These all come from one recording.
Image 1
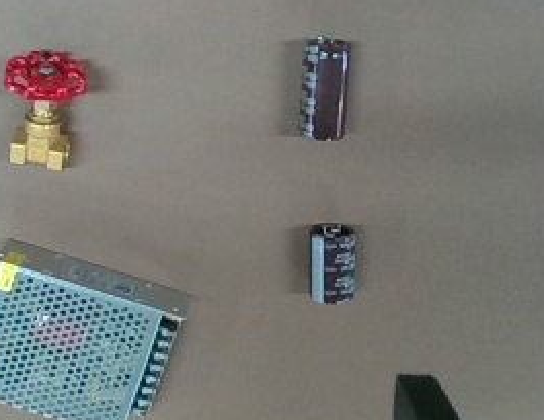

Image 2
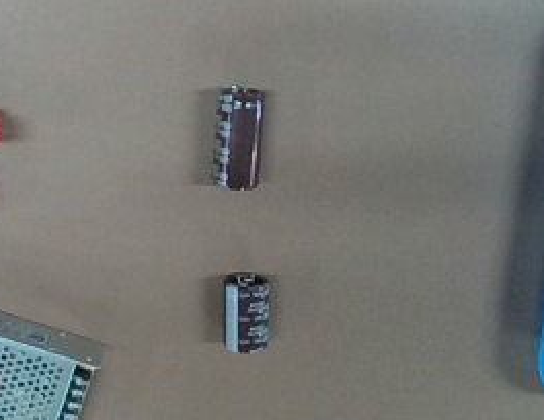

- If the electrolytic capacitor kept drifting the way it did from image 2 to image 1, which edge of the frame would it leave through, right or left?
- Right.
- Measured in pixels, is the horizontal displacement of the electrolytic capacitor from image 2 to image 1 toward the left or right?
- Right.
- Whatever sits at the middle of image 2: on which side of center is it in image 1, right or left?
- Right.
